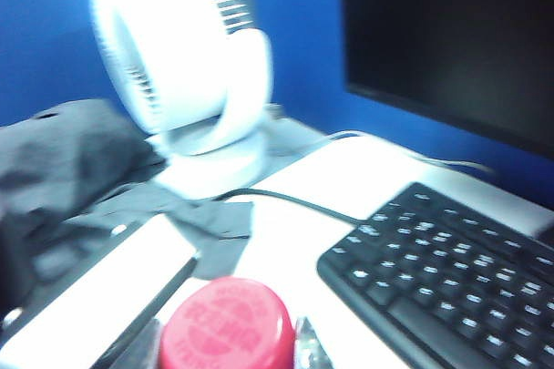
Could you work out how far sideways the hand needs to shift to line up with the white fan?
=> 0.086 m left, roughly.
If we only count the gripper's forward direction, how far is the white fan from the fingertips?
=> 0.391 m from the fingertips.
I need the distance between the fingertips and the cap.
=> It's 0.011 m.
